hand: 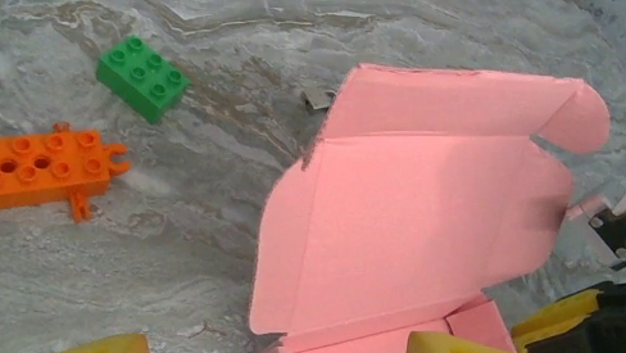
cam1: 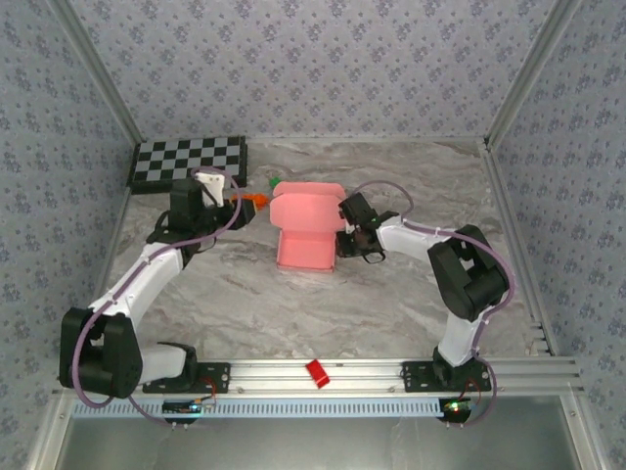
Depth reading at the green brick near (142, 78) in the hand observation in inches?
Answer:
Maybe 12.0 inches.
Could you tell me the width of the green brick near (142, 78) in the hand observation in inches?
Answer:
The green brick near (142, 78) in the hand observation: about 2.0 inches.
